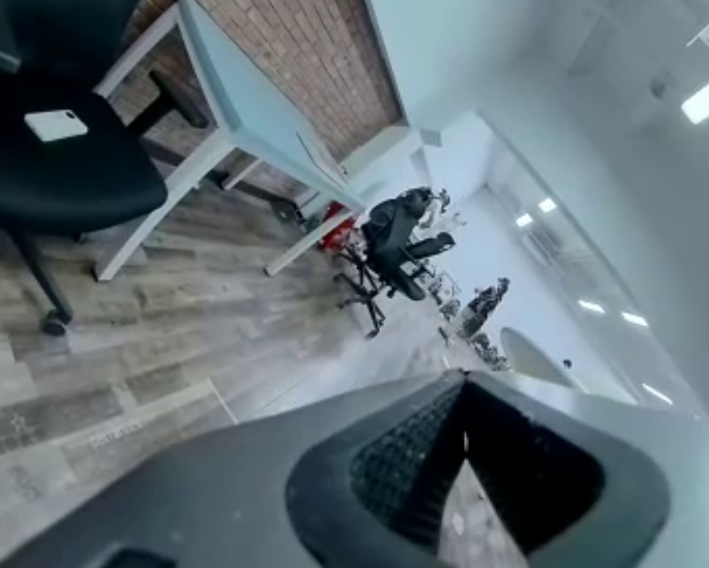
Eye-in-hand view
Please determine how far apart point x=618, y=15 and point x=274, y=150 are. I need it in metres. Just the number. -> 2.6
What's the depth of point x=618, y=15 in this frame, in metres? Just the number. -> 1.2
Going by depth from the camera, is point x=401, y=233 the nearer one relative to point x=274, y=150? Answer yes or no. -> no
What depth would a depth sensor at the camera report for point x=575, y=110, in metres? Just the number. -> 2.3
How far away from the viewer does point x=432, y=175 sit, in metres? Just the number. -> 4.4
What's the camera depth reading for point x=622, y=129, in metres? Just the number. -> 2.1
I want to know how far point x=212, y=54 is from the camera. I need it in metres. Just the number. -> 0.9
